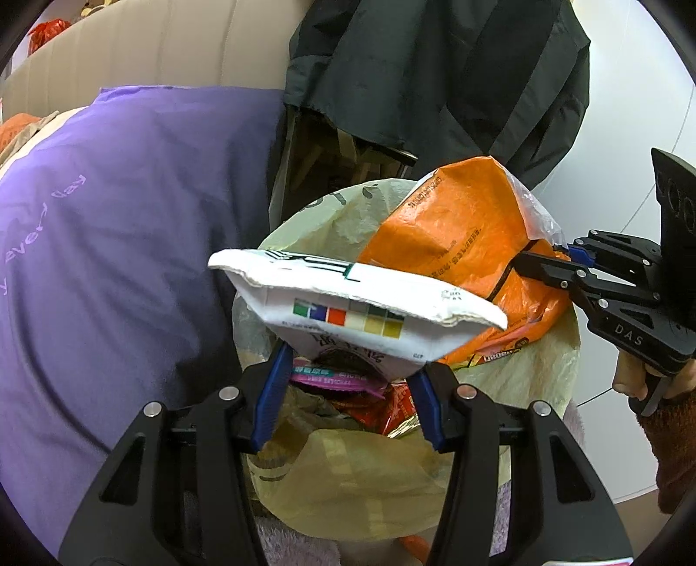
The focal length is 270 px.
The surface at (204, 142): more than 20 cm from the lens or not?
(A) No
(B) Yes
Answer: B
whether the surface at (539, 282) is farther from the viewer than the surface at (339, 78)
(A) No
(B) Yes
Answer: A
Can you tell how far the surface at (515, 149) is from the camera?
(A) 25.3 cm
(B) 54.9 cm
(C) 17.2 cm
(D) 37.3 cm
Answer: D
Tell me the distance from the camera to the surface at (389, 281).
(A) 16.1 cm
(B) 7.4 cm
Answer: B
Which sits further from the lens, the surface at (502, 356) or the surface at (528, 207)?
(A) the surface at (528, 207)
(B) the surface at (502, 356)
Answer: B
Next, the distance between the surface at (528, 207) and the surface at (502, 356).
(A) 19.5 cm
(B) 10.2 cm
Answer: B
